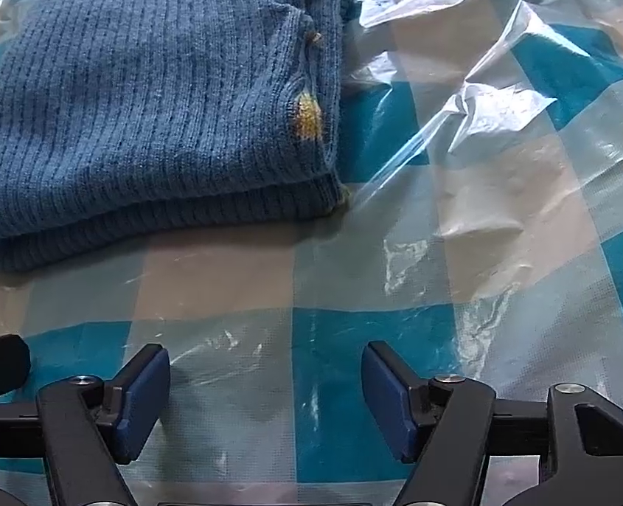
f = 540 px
Please verify whether the lens is less than 0.1 metres from the surface at (440, 40). Reply YES or NO. NO
Is the surface at (561, 391) further away from the camera than the surface at (450, 105)? Reply YES or NO. NO
What's the distance to the surface at (75, 136) from the camera position, in metres? Digits only. 0.204
What's the camera's distance to the surface at (462, 170), in metres? Digits only. 0.207
